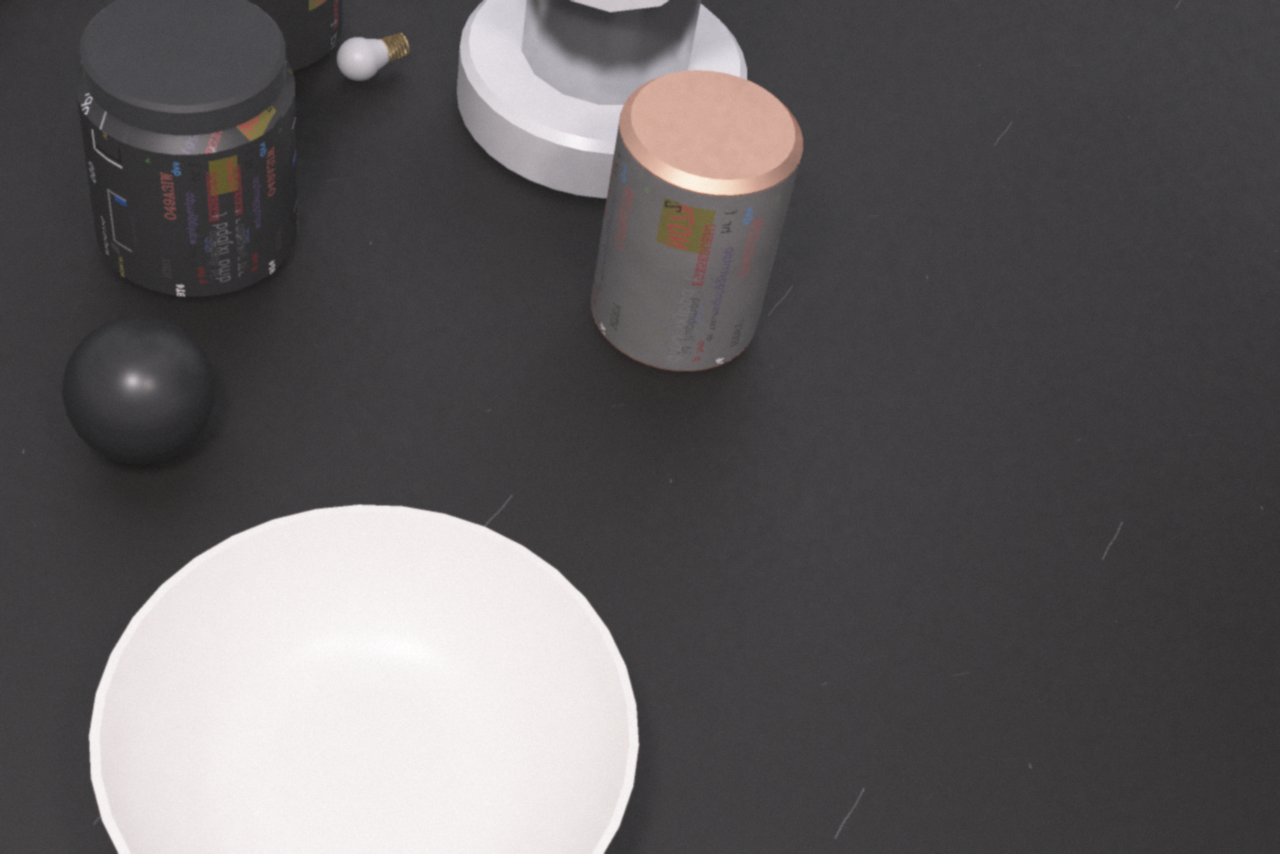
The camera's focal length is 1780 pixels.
What depth would a depth sensor at the camera report for the bulb at (x=370, y=55)?
Approximately 85 centimetres.
Seen from the camera, which is farther off, the spot at pixel (x=687, y=36) or the spot at pixel (x=105, y=746)?
Probably the spot at pixel (x=687, y=36).
Can you measure the can at (x=693, y=218) to the bulb at (x=370, y=55)?
Straight line: 24 centimetres.
Depth-wise, the spot at pixel (x=741, y=61) or the can at (x=693, y=218): which comes first?
The can at (x=693, y=218), I think.
